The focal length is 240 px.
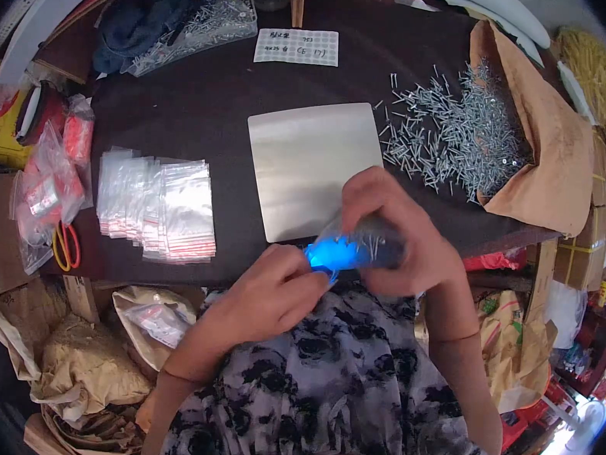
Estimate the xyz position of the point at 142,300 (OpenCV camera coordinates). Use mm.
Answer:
(-346, 158, 408)

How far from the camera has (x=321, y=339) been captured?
27.5 centimetres

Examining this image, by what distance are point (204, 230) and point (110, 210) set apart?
0.571ft

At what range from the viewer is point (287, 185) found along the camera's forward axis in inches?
19.86

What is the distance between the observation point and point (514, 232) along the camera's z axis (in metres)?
0.34

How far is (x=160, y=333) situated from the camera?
42.9 centimetres

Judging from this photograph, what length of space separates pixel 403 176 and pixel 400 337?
221mm

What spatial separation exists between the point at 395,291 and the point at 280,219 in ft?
1.18

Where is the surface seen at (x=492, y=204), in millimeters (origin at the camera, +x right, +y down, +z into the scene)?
(319, -38, 302)

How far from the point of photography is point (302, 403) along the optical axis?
190mm

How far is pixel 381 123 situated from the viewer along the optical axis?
305 mm

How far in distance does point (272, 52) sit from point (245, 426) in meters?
0.47

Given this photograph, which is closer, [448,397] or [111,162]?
[448,397]

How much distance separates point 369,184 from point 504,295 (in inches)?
26.79

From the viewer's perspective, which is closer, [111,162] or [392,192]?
[392,192]

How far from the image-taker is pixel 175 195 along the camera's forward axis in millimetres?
301

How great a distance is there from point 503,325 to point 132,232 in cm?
92.9

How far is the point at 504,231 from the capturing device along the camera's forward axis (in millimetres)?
336

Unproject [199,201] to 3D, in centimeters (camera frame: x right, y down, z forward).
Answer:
(-14.5, -3.6, 30.8)

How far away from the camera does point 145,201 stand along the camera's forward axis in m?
0.29
